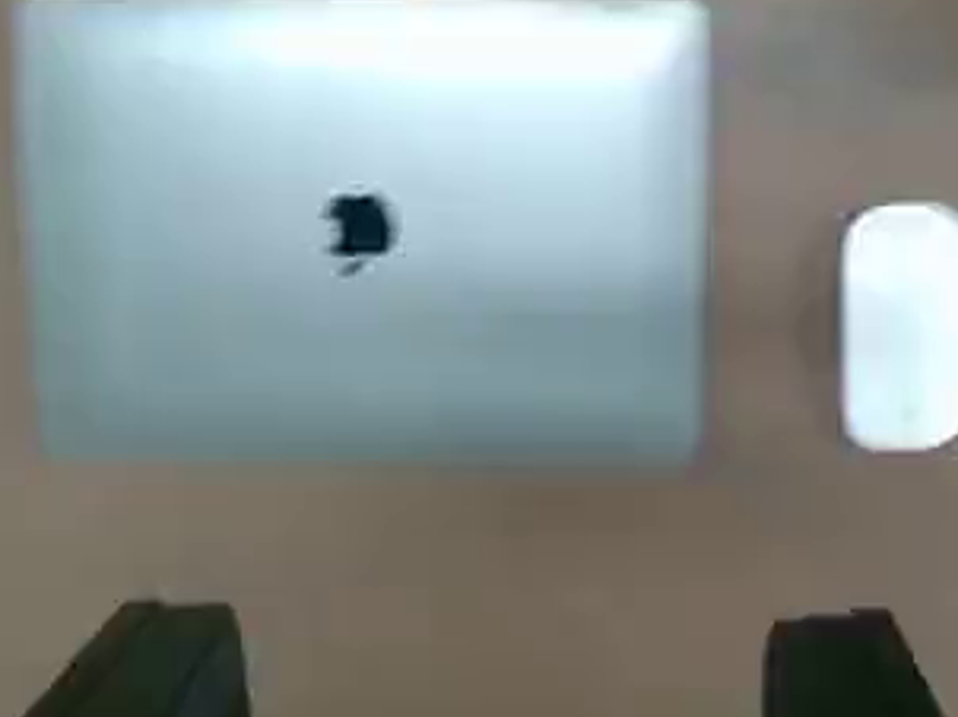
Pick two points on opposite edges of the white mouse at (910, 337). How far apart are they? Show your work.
Real span ≈ 11.0 cm
Edges: (910, 204), (910, 448)
Apparent span = 448 - 204 = 244 px
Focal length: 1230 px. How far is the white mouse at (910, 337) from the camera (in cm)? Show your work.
Distance from the camera = focal length · real span / apparent span = 1230 · 11.0 / 244 = 55.5 cm
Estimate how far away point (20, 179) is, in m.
0.553
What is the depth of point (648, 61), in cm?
53.8
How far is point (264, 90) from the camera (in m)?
0.541
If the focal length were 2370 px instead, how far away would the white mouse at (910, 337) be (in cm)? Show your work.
Distance from the camera = focal length · real span / apparent span = 2370 · 11.0 / 244 = 106.8 cm
